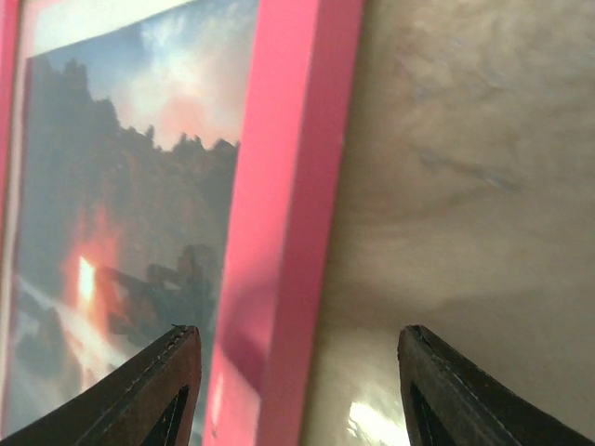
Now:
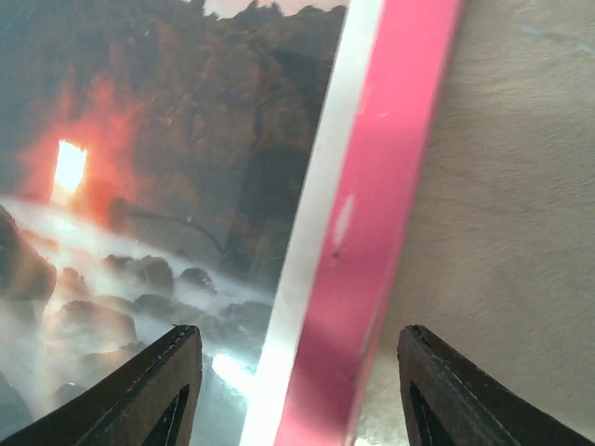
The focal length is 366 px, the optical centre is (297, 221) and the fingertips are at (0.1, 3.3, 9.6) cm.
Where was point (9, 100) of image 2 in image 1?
[53, 219]
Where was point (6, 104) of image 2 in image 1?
[52, 222]
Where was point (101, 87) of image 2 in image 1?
[99, 212]
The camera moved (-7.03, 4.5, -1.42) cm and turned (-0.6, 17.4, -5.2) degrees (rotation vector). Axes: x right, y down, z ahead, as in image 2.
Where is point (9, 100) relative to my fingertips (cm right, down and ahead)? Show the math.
In image 1: (53, 219)
Lens distortion: small
Without the rotation = (53, 219) rotated by (0.6, -17.4, 5.2) degrees = (-154, 178)
Shift in x = -154 - 9 = -163 px
Pixels from centre = -154 - 297 = -451 px
Depth = (focal length · move right - pixels from centre · move ahead) / shift = (366 · (-7.03) - (-451) · (-1.42)) / (-163) = (-2572.98 - 640.42) / (-163) = -3213.4 / (-163) = 19.7 cm
Right of the camera ≈ -15.8 cm
Down from the camera ≈ -6.6 cm
Offset = (right, down, depth) - fingertips = (-15.8, -6.6, 19.7) - (0.1, 3.3, 9.6) = (-15.9, -9.9, 10.1) cm
If I closed now, would that point be between the fingertips? no
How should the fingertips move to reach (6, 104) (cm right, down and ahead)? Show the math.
In image 1: (52, 222)
Lens distortion: small
Without the rotation = (52, 222) rotated by (0.6, -17.4, 5.2) degrees = (-157, 182)
Shift in x = -157 - 6 = -163 px
Pixels from centre = -157 - 297 = -454 px
Depth = (focal length · move right - pixels from centre · move ahead) / shift = (366 · (-7.03) - (-454) · (-1.42)) / (-163) = (-2572.98 - 644.68) / (-163) = -3217.66 / (-163) = 19.7 cm
Right of the camera ≈ -15.9 cm
Down from the camera ≈ -6.4 cm
Offset = (right, down, depth) - fingertips = (-15.9, -6.4, 19.7) - (0.1, 3.3, 9.6) = (-16.0, -9.7, 10.1) cm
If I closed now, would that point be between the fingertips? no
